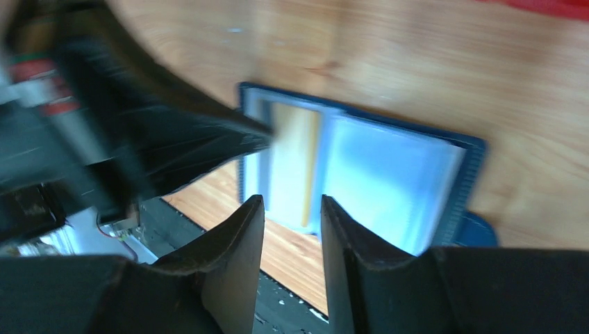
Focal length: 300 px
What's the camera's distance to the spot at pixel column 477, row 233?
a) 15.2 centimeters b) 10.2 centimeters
a
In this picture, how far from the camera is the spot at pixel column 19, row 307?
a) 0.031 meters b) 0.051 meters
a
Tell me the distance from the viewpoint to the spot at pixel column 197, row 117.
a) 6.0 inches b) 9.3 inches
a
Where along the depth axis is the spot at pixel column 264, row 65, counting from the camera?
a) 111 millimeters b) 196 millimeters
b
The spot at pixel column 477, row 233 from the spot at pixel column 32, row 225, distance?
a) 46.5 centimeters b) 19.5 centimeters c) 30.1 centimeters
a
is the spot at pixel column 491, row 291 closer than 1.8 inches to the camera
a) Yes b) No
a
